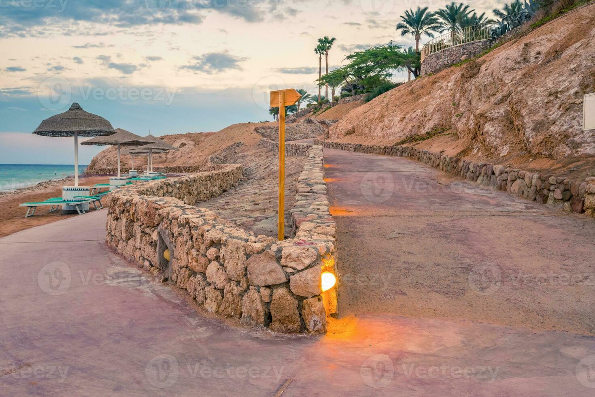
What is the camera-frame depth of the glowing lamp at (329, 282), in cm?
407.8
